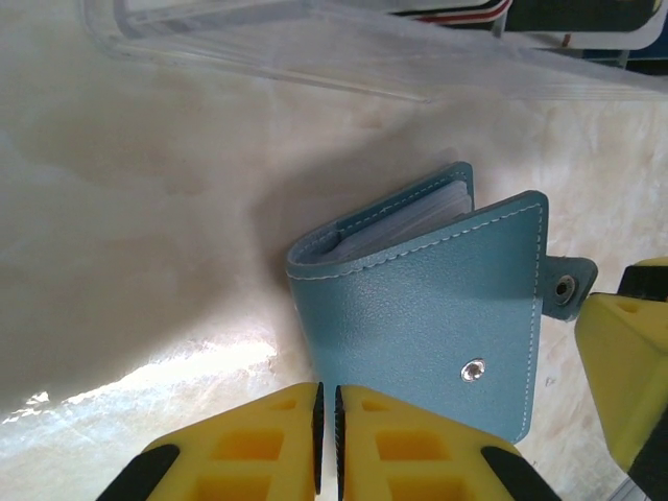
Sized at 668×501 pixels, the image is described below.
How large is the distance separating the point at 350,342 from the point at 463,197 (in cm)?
6.2

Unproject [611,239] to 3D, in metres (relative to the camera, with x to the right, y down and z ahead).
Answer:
(0.179, -0.009, 0.256)

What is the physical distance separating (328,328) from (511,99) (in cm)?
11.7

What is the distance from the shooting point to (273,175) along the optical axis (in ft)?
0.347

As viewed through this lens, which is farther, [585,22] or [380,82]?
[380,82]

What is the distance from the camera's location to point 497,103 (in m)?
0.152

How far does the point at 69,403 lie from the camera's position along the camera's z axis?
0.091 metres

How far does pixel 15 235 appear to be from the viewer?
0.253 feet

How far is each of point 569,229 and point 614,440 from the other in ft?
0.477

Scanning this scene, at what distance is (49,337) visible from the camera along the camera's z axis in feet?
0.279

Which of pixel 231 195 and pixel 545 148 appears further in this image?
pixel 545 148

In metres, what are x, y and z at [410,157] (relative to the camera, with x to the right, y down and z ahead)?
(0.027, -0.031, 0.133)

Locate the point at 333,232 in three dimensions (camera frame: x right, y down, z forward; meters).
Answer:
(0.002, -0.006, 0.118)

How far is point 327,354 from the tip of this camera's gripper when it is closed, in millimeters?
17

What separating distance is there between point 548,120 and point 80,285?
184mm

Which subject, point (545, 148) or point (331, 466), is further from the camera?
point (545, 148)

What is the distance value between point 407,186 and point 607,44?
0.067 meters

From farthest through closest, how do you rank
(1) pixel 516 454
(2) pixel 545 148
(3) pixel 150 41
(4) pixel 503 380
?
(2) pixel 545 148
(4) pixel 503 380
(3) pixel 150 41
(1) pixel 516 454

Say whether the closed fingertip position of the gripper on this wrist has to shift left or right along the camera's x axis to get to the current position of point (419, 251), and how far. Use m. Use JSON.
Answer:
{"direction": "right", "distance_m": 0.022}

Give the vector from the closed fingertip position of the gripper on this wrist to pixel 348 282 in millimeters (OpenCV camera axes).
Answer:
(4, -27, 5)

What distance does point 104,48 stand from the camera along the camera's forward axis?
77mm

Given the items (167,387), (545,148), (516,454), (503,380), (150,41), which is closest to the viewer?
(516,454)

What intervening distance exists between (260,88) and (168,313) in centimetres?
5.8

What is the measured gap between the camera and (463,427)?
0.070 m

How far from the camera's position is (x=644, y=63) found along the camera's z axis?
3.21 inches

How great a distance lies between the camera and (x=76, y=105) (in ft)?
0.253

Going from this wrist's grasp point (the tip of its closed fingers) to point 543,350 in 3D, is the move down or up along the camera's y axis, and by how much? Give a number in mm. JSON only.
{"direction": "down", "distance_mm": 22}
